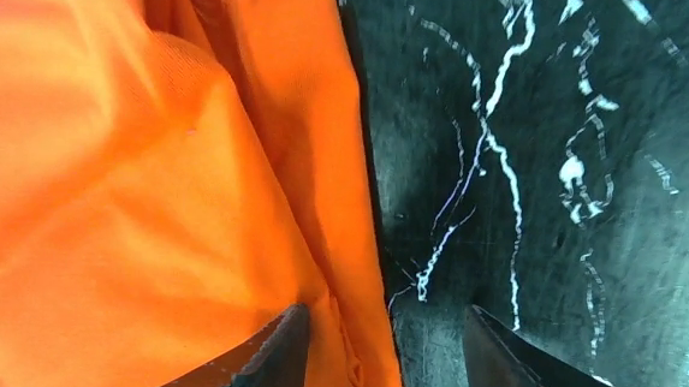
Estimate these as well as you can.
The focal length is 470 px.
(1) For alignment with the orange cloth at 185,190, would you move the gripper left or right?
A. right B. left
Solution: B. left
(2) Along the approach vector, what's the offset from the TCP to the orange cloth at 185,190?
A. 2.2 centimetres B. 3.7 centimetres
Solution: A. 2.2 centimetres
